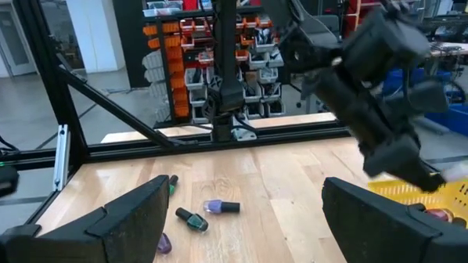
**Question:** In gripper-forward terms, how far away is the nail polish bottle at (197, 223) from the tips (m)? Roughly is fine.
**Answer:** Something like 0.23 m.

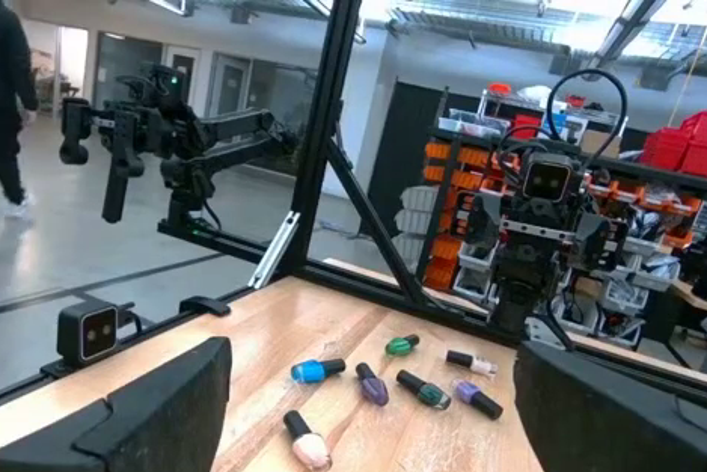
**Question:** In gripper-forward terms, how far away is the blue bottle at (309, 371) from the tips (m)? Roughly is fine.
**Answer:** Something like 0.33 m.

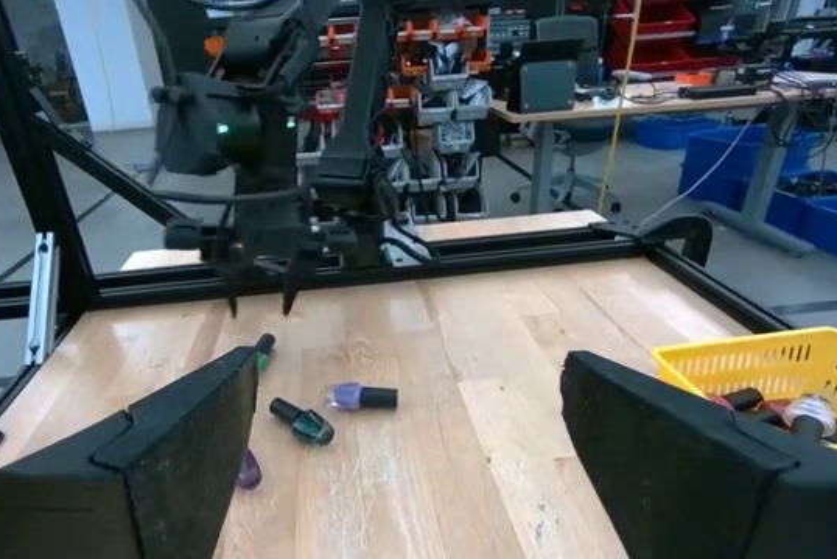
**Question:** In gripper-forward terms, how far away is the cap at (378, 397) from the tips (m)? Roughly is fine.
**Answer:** Something like 0.27 m.

